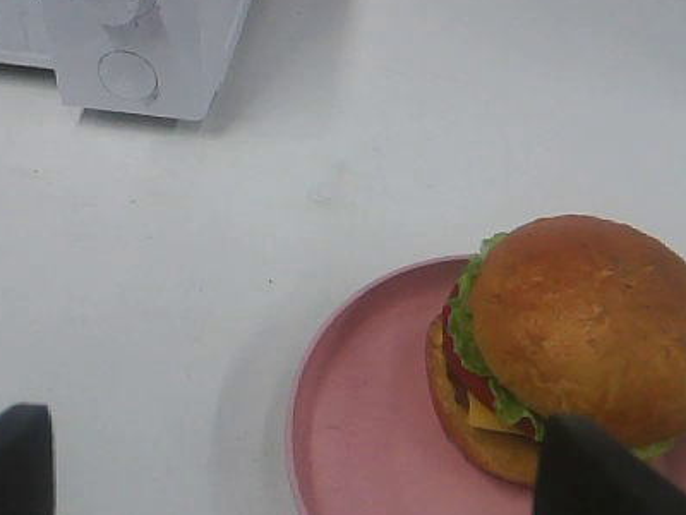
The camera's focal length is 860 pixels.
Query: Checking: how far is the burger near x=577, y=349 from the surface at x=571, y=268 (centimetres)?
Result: approx. 3.1 cm
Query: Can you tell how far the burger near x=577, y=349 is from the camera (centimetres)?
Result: approx. 31.6 cm
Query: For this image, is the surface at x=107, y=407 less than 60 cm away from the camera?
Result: yes
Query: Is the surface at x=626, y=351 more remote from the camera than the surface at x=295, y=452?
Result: no
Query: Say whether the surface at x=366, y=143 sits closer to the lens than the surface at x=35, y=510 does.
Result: no
